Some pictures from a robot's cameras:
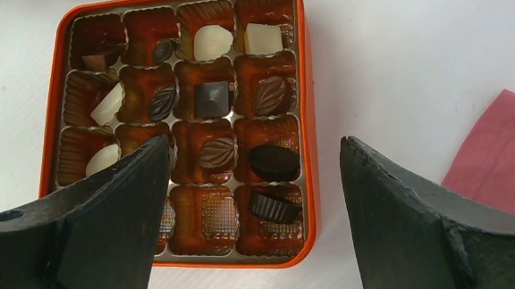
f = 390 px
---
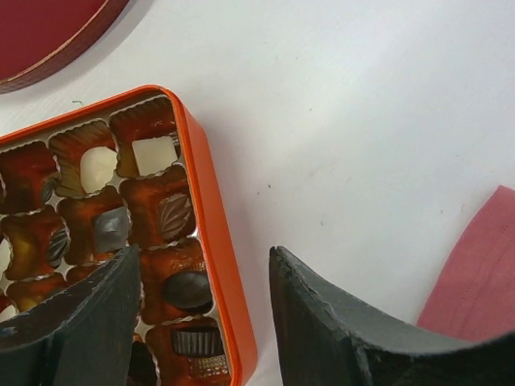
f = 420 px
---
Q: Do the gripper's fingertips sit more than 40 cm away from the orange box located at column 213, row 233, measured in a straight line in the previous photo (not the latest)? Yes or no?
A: No
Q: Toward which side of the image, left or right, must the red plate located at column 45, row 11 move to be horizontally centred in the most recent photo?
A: Right
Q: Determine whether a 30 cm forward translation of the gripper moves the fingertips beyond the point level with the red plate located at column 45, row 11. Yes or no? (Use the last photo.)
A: Yes
